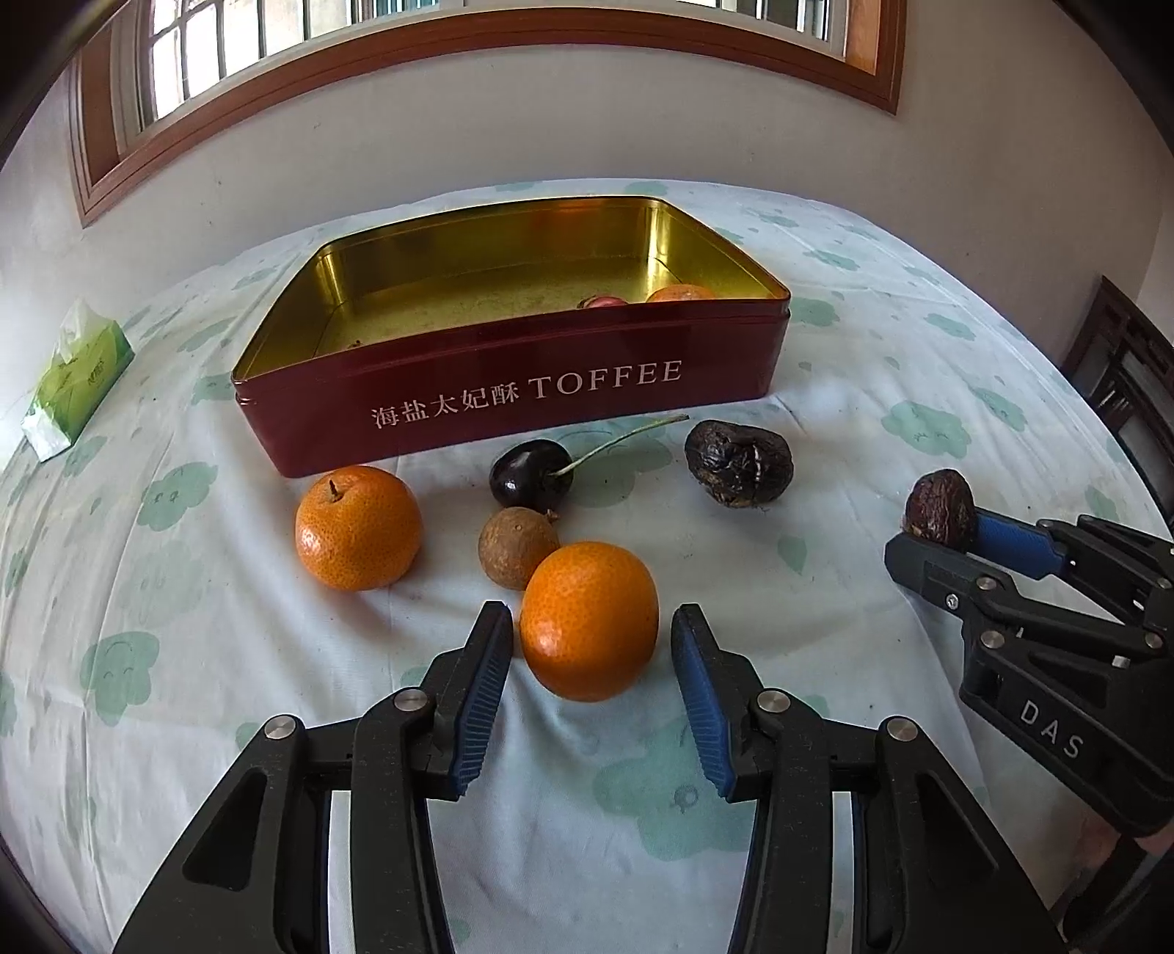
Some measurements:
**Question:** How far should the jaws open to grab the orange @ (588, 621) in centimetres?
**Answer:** Around 3.3 centimeters

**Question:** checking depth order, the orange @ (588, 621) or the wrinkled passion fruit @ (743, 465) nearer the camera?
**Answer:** The orange

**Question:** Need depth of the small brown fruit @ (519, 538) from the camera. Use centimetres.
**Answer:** Around 12.4 centimeters

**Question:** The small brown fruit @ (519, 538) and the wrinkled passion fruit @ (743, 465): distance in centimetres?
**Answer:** Around 7.1 centimeters

